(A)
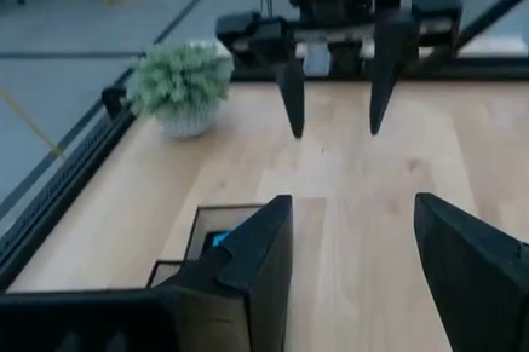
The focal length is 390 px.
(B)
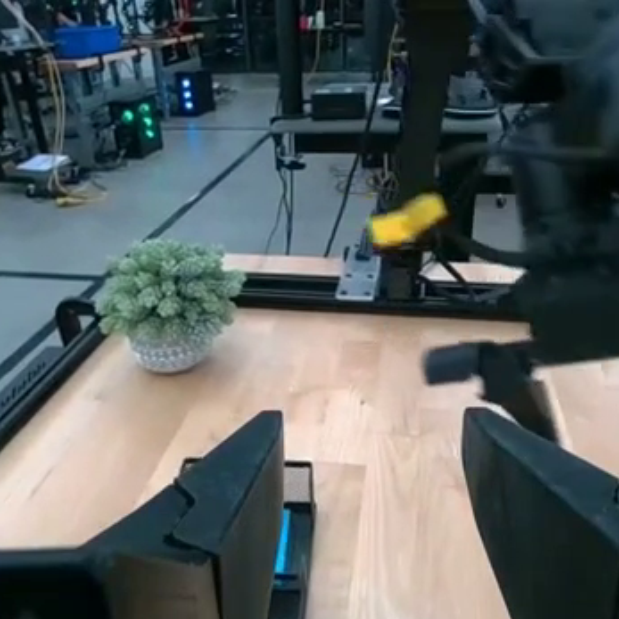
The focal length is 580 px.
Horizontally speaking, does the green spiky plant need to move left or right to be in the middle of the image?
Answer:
right
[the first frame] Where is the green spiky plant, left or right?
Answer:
left
